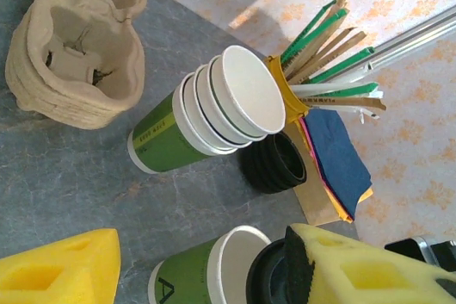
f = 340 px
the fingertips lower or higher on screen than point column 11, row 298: Higher.
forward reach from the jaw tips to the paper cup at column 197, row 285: 116 millimetres.
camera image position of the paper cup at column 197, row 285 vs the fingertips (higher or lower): Lower.
